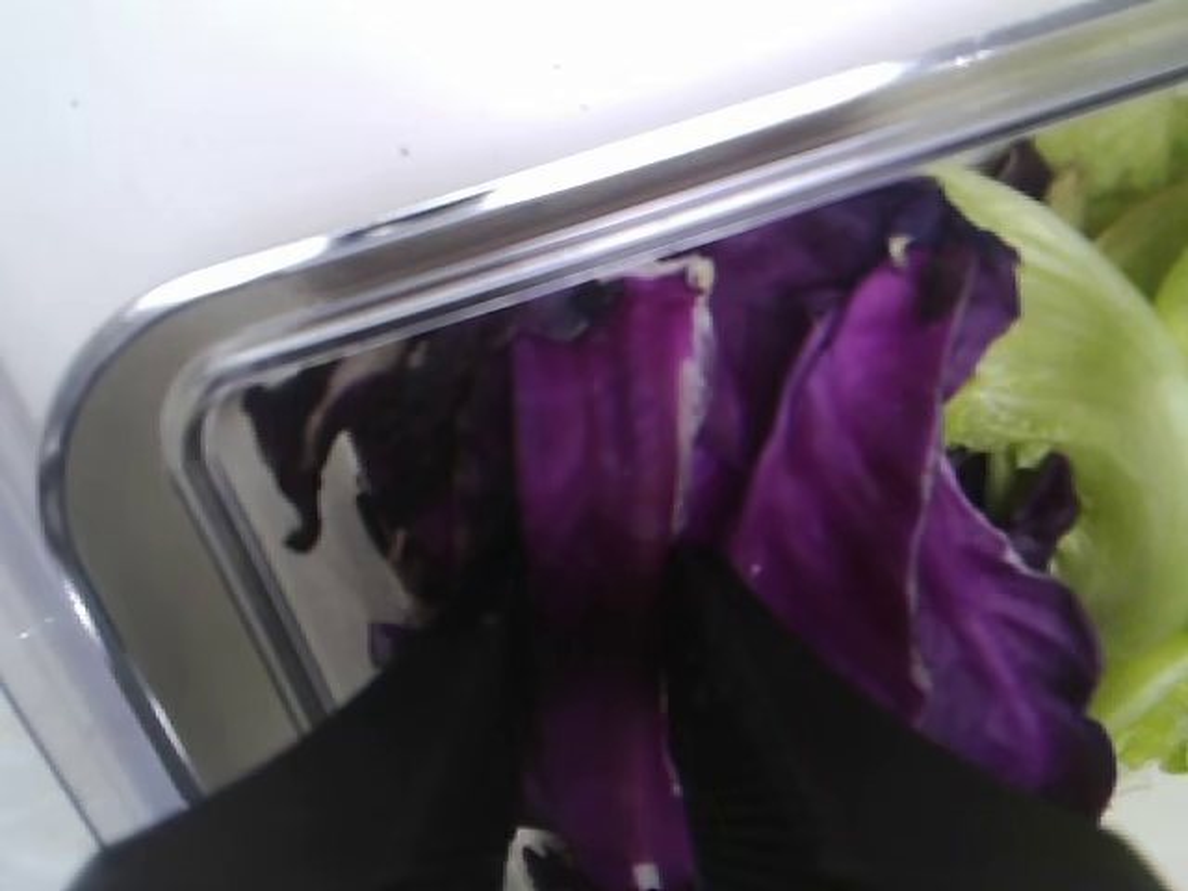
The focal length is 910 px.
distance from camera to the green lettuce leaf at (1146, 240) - 5 inches
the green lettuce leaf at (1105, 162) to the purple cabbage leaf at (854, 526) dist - 3 inches
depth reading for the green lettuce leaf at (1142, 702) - 5 inches
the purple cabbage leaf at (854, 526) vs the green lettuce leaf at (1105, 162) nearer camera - the purple cabbage leaf
